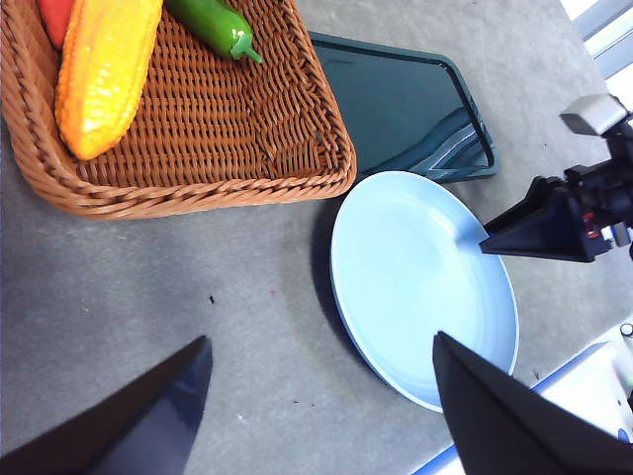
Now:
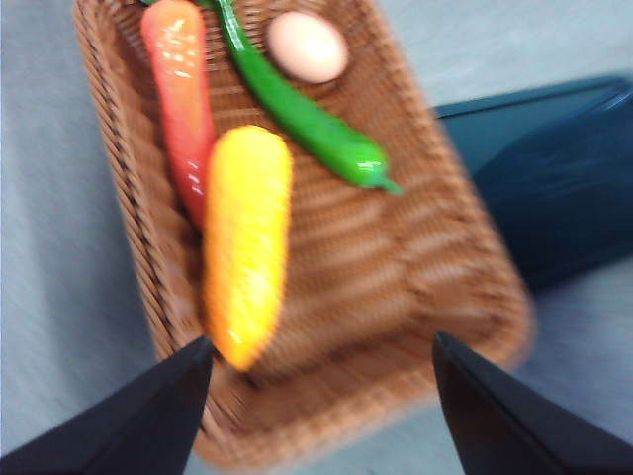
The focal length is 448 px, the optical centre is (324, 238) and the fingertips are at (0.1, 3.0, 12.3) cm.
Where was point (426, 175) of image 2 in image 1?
[286, 54]
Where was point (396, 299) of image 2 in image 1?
[247, 160]
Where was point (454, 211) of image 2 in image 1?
[306, 84]
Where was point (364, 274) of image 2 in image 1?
[220, 135]
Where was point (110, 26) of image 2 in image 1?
out of view
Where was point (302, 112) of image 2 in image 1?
out of view
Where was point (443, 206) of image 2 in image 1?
[297, 80]
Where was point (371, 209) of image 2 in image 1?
[235, 83]
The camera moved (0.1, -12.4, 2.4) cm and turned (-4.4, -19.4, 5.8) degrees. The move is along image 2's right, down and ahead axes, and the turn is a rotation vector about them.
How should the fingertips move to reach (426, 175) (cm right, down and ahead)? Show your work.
Match in image 1: (286, 54)
Lens distortion: small
Without the rotation = (286, 54) rotated by (4.4, 19.4, -5.8) degrees = (420, 5)
Shift in y = 5 − 175 = -170 px
Pixels from centre = 5 − 238 = -233 px
Depth = (focal length × move down − pixels from centre × move ahead) / shift = (448 × (-12.4) − (-233) × 2.4) / (-170) = (-5555.2 − (-559.2)) / (-170) = -4996 / (-170) = 29.4 cm
Right of the camera = (x − centre x) × depth / focal length = (426 − 324) × 29.4 / 448 = 6.7 cm
Down from the camera = (y − centre y) × depth / focal length = (175 − 238) × 29.4 / 448 = -4.1 cm
From the fingertips = (right, down, depth) − fingertips = (6.7, -4.1, 29.4) − (0.1, 3.0, 12.3) = (6.6, -7.1, 17.1) cm
Between the fingers? no
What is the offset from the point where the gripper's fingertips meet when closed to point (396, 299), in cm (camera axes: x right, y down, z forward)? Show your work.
Match in image 1: (247, 160)
Lens distortion: small
Without the rotation = (247, 160) rotated by (4.4, 19.4, -5.8) degrees = (391, 125)
Shift in y = 125 − 299 = -174 px
Pixels from centre = 125 − 238 = -113 px
Depth = (focal length × move down − pixels from centre × move ahead) / shift = (448 × (-12.4) − (-113) × 2.4) / (-174) = (-5555.2 − (-271.2)) / (-174) = -5284 / (-174) = 30.4 cm
Right of the camera = (x − centre x) × depth / focal length = (396 − 324) × 30.4 / 448 = 4.9 cm
Down from the camera = (y − centre y) × depth / focal length = (299 − 238) × 30.4 / 448 = 4.1 cm
From the fingertips = (right, down, depth) − fingertips = (4.9, 4.1, 30.4) − (0.1, 3.0, 12.3) = (4.8, 1.1, 18.1) cm
Between the fingers? no
